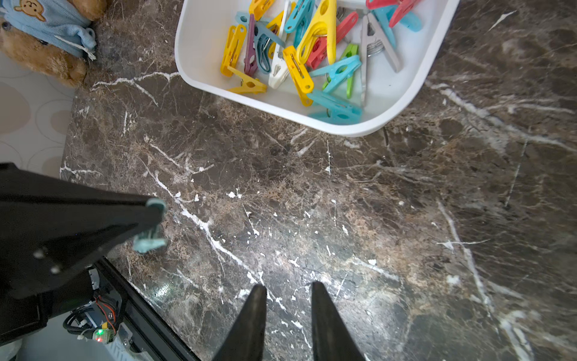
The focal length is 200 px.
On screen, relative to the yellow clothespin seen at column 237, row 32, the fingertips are lower.
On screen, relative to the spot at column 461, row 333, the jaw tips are higher.
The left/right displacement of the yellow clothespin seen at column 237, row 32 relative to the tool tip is 2.4 in left.
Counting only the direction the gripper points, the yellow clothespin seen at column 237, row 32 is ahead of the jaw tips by 8.9 in.
